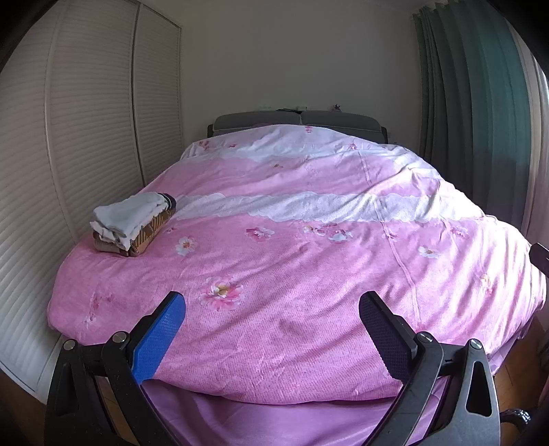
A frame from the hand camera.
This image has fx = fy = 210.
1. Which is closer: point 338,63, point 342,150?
Point 342,150, it seems.
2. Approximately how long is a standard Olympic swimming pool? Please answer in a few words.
Fifty metres
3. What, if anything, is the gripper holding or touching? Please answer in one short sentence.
The gripper is not holding or touching anything.
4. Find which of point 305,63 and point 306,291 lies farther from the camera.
Point 305,63, it's more distant.
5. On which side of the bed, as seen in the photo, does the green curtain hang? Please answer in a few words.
On the right side
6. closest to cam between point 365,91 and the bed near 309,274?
Looks like the bed near 309,274.
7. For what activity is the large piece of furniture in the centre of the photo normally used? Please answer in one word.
Sleeping
